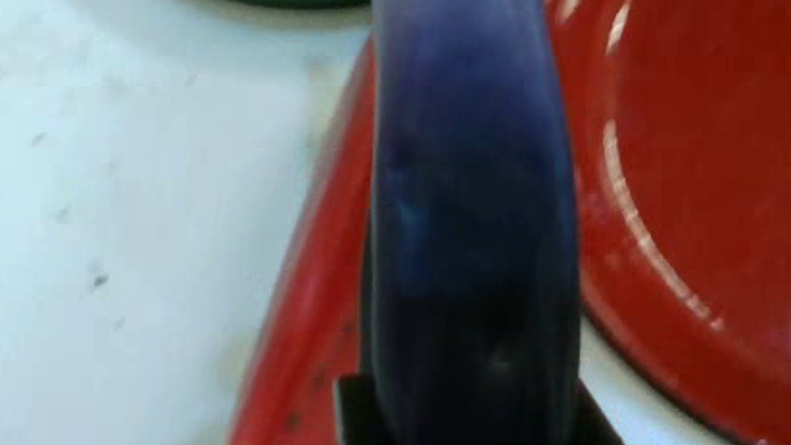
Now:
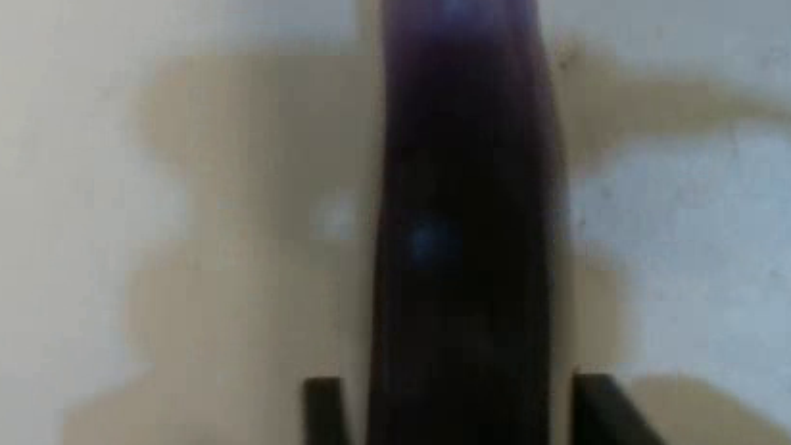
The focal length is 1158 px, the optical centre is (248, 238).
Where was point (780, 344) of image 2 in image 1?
[213, 310]
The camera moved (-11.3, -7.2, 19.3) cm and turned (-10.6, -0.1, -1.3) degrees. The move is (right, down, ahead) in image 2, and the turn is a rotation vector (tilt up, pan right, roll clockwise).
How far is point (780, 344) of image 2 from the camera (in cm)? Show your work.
Same point in image 1: (213, 310)
Lens distortion: small
Corrected for the turn = (213, 310) rotated by (10.6, 0.1, 1.3) degrees = (216, 94)
Shift in x = 216 − 780 = -564 px
Pixels from centre = 216 − 248 = -32 px
Depth = (focal length × move right − pixels from centre × move ahead) ÷ shift = (1158 × (-11.3) − (-32) × 19.3) ÷ (-564) = (-13085.4 − (-617.6)) ÷ (-564) = -12467.8 ÷ (-564) = 22.1 cm
